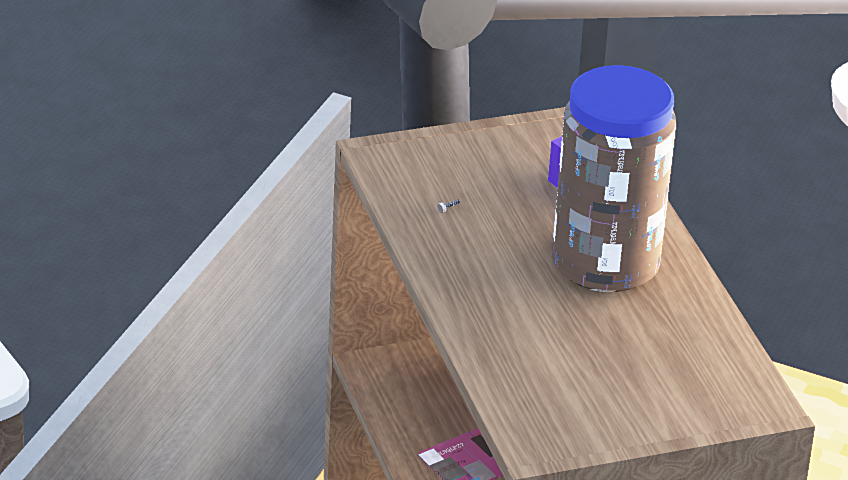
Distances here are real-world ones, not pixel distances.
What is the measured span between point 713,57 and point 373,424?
8.642 feet

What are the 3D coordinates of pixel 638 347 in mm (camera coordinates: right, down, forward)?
(147, 74, 2209)

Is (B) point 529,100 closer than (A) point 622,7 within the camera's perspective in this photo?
No

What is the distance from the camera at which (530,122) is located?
7.953 feet

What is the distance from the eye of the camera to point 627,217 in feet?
7.263

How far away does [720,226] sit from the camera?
462.7 centimetres

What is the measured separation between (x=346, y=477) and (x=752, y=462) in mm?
514

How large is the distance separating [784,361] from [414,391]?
198.0 cm

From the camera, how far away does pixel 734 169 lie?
4.744 metres

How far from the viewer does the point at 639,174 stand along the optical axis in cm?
219.4

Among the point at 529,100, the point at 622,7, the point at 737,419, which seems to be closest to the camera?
the point at 737,419

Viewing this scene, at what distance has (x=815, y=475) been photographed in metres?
3.021

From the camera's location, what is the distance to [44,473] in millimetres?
2765

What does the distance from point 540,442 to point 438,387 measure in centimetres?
35.4

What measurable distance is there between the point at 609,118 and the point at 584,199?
0.227ft

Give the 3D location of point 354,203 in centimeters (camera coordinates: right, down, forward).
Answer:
(-5.2, -2.7, 241.8)

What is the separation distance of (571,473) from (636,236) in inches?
8.03

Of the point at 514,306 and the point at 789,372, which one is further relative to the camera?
the point at 789,372

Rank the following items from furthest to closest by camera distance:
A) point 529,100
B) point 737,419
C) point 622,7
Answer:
point 529,100, point 622,7, point 737,419

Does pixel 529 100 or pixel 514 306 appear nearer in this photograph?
pixel 514 306

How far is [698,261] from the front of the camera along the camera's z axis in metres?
2.292

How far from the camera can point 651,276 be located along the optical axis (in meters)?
2.262

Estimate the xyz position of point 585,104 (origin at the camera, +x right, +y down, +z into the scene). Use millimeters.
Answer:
(109, -92, 2183)
